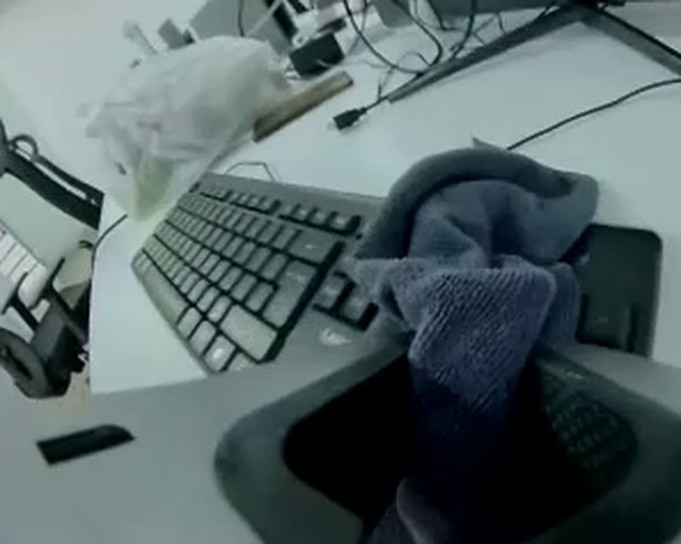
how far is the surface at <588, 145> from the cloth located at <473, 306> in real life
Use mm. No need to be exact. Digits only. 152
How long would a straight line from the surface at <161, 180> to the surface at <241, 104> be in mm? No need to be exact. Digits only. 155
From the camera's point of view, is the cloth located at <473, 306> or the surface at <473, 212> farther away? surface at <473, 212>
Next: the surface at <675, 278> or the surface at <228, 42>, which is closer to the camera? surface at <675, 278>
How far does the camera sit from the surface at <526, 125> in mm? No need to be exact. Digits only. 198
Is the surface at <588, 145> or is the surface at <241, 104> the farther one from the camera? surface at <241, 104>
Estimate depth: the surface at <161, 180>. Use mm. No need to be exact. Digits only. 496
